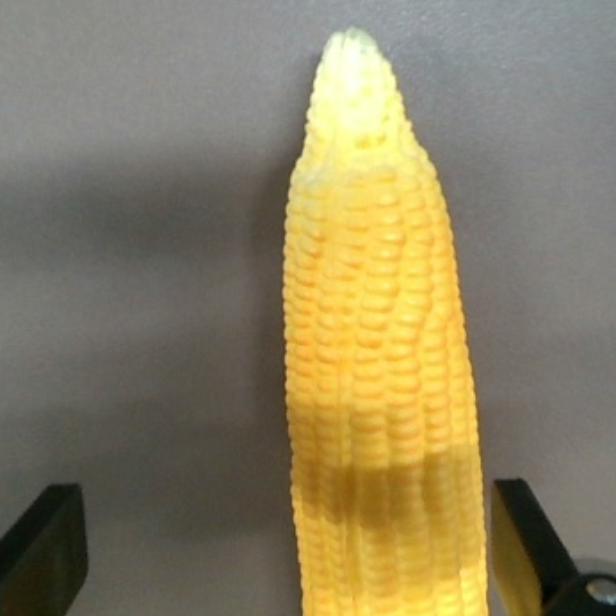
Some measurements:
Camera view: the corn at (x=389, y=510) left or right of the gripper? Right
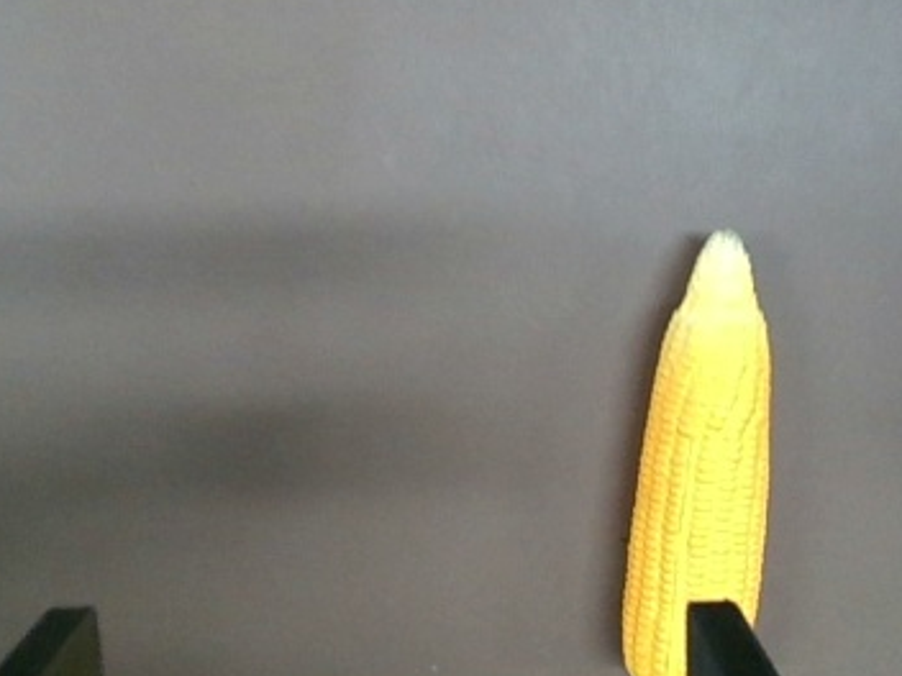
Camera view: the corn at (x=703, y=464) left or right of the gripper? Right
